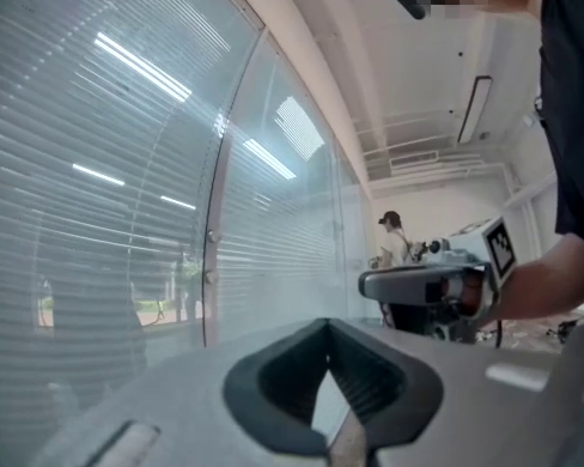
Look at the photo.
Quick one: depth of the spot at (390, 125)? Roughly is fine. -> 2.50m
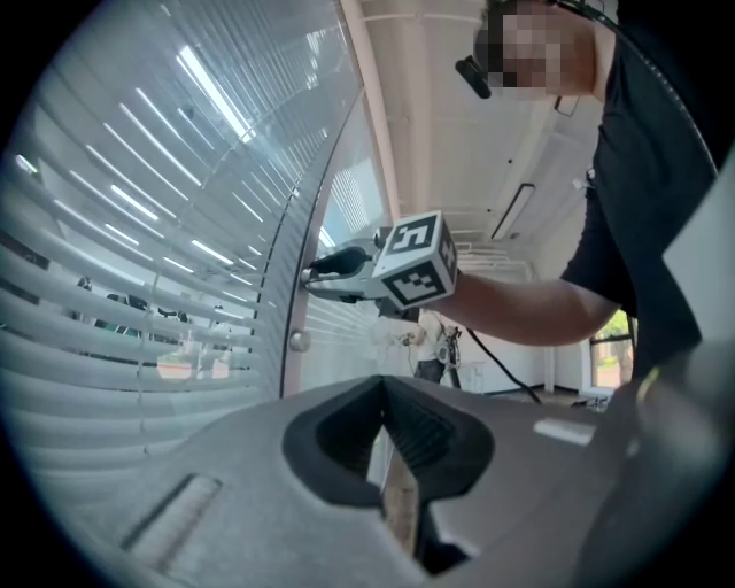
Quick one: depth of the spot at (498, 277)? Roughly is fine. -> 3.42m
